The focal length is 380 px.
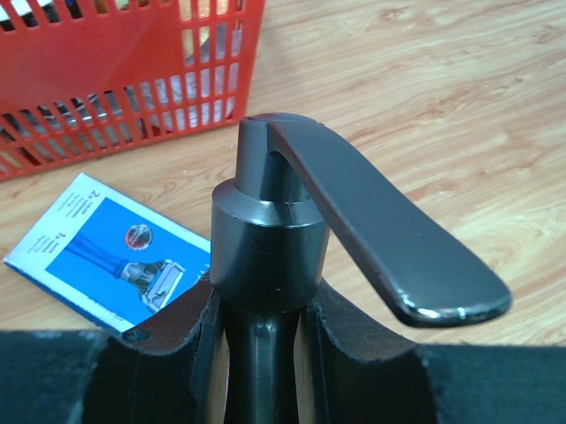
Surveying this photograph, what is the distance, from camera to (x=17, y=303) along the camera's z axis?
0.356 metres

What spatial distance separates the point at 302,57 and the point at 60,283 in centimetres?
41.3

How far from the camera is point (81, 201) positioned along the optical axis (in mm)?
375

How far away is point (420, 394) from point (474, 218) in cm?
44.9

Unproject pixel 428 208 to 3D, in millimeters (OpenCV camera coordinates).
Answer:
(164, -3, 439)

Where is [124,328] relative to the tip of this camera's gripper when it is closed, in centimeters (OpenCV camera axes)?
(-13.1, 8.2, 17.6)

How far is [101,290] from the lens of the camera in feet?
1.114

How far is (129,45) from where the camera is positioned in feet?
1.006

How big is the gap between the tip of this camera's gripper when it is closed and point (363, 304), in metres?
0.261

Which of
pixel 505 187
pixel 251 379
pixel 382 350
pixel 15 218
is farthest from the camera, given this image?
pixel 505 187

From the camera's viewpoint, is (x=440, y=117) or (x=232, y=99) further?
(x=440, y=117)

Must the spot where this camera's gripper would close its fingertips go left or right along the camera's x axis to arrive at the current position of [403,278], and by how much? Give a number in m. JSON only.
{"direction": "right", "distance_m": 0.023}

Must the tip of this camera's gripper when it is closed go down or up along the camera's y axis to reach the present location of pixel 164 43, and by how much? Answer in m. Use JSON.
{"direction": "up", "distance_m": 0.161}

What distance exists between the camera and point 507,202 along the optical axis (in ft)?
1.480

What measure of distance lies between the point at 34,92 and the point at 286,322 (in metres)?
0.327

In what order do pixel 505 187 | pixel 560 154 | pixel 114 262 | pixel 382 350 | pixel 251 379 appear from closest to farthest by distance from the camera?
pixel 382 350, pixel 251 379, pixel 114 262, pixel 505 187, pixel 560 154

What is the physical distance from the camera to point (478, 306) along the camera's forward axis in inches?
1.89

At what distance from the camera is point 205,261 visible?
358mm

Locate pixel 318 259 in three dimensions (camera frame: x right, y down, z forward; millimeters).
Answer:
(9, 12, 99)

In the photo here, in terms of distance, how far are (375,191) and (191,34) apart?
1.021 feet

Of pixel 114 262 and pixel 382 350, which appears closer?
pixel 382 350

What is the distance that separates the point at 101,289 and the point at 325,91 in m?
0.362

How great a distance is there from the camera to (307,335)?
0.301 ft

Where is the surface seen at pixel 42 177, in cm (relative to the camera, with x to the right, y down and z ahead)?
(-27.2, -3.9, 41.9)

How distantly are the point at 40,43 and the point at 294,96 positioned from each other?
29.9 centimetres

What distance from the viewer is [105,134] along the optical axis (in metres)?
0.395

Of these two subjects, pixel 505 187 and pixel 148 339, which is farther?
pixel 505 187
